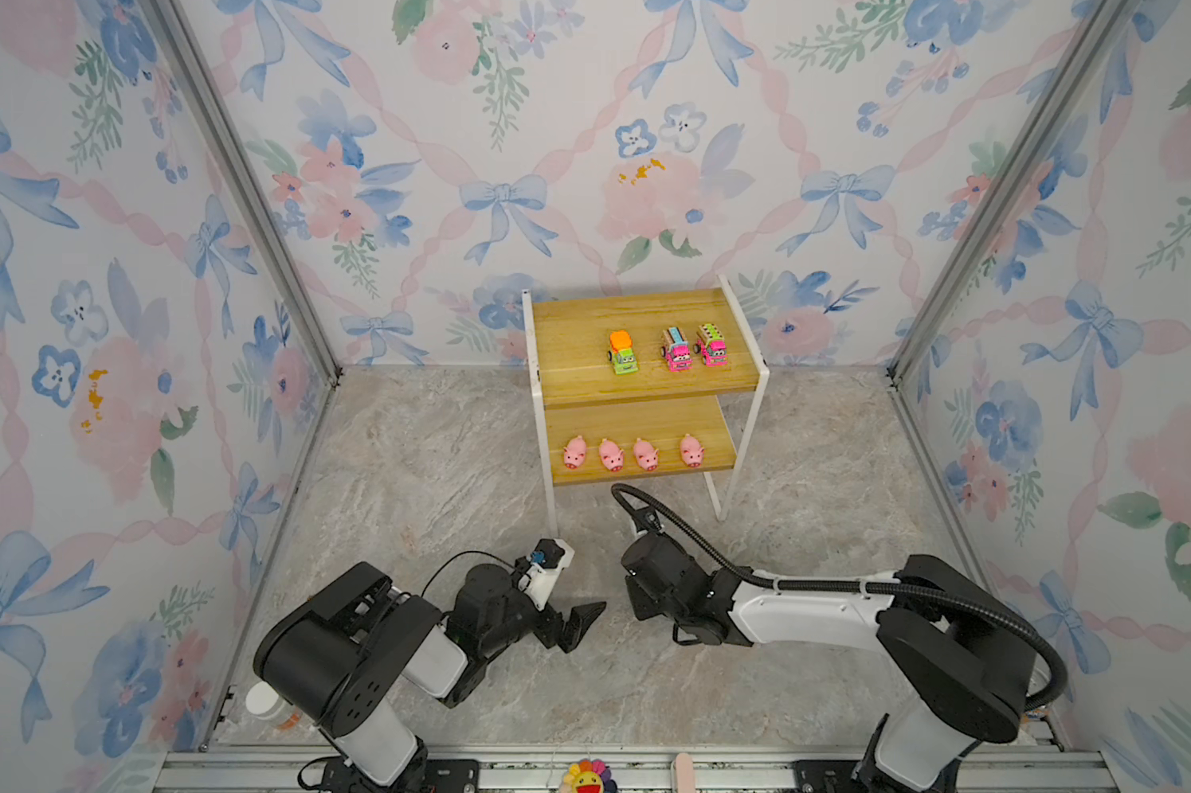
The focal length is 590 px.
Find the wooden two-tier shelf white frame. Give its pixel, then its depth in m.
(649, 384), 0.753 m
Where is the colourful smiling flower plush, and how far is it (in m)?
(589, 787), 0.752 m
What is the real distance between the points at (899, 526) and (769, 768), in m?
0.456
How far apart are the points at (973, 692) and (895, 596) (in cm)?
8.4
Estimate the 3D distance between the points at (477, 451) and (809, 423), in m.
0.634
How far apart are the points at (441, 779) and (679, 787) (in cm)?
30.1
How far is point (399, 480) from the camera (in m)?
1.064
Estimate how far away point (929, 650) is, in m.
0.460
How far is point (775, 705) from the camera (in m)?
0.829
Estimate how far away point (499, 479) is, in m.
1.062
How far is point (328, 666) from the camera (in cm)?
46.6
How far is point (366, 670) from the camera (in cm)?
46.6
